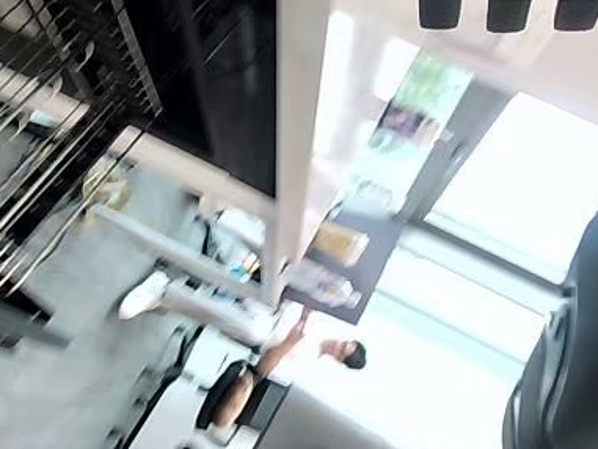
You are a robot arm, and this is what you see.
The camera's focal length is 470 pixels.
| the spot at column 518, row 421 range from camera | 8 cm |
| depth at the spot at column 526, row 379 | 8 cm |
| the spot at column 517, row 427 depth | 8 cm |
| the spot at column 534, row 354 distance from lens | 7 cm |
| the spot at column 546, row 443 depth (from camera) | 7 cm |
